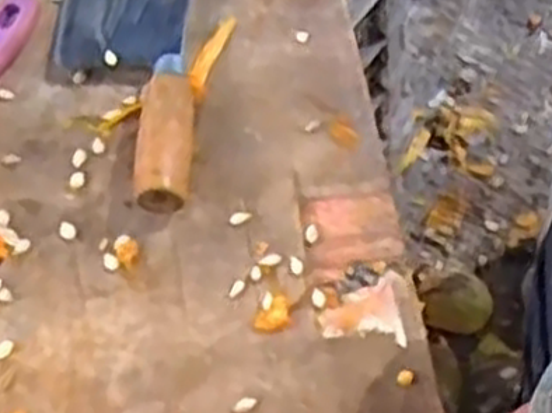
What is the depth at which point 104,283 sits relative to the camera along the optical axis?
1.978 ft

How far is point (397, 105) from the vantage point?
0.935 m

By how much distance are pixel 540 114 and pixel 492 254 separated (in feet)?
0.536

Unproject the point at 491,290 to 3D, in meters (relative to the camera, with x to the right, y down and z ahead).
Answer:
(0.192, 0.075, 0.924)

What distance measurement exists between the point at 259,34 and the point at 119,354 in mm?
227

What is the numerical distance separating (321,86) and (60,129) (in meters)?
0.162

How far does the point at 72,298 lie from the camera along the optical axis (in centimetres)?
59.9

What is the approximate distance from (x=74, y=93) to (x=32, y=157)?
1.96 inches

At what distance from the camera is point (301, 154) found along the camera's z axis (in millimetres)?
631

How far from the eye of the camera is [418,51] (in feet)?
3.457

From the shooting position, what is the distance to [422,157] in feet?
3.234

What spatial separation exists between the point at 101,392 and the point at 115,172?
0.441ft

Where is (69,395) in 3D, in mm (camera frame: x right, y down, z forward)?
(-109, 100, 573)

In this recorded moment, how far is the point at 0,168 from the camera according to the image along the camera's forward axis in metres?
0.642

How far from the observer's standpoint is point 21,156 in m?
0.644

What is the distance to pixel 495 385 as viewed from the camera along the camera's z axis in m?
0.816

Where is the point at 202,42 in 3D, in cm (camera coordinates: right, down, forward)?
(-4.7, -10.5, 67.3)

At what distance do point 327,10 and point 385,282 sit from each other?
19.5cm
